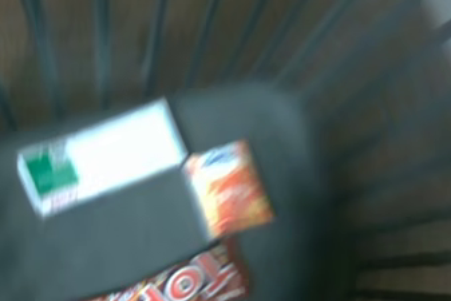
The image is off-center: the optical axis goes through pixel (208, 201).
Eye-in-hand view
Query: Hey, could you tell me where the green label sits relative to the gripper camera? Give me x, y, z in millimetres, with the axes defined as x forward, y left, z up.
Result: (343, 126, 27)
